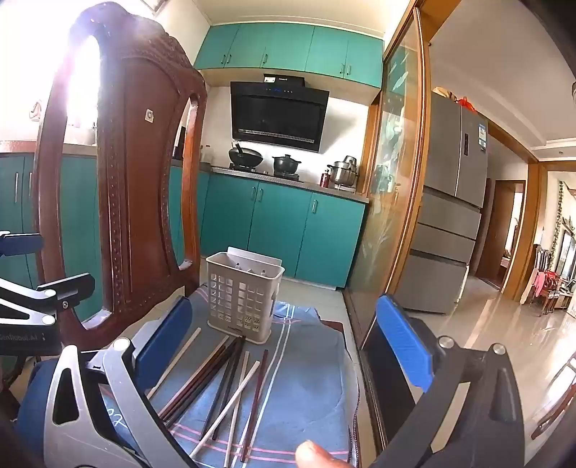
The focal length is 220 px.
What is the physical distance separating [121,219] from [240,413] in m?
0.343

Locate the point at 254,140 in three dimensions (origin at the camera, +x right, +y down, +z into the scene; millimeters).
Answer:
(-312, -937, 2083)

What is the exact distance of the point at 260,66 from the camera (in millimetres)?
1584

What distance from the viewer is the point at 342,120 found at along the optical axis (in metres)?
2.044

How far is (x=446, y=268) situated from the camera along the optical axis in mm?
1461

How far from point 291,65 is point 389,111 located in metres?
0.952

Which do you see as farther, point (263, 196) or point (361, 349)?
point (263, 196)

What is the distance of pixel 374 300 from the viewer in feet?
3.484

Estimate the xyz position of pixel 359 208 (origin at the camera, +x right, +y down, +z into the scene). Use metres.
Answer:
(0.581, -0.193, 1.651)

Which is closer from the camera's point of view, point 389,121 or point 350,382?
point 350,382

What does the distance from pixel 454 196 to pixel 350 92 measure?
135.8cm

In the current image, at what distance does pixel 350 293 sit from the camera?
1.621 metres

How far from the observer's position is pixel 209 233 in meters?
1.809

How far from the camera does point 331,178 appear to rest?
81.02 inches

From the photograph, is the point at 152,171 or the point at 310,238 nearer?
the point at 152,171

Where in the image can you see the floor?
(504,324)

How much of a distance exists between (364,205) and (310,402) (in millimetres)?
1569

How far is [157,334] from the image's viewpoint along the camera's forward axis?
7.5cm
